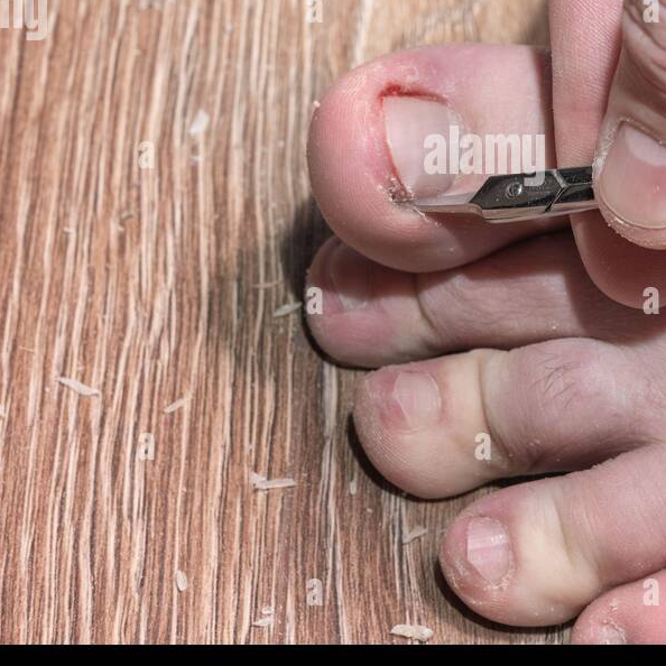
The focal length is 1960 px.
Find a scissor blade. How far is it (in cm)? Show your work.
Position in the image: (519, 195)
Opposite edges: (415, 206), (591, 187)
Apparent span = sqrt((591 - 415)**2 + (206 - 187)**2) = 177 px
True span ~ 3.0 cm
Depth = focal length * true span / apparent span = 1960 * 3.0 / 177 = 33.2 cm
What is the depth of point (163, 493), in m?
0.342
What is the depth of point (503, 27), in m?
0.400
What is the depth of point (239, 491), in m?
0.345
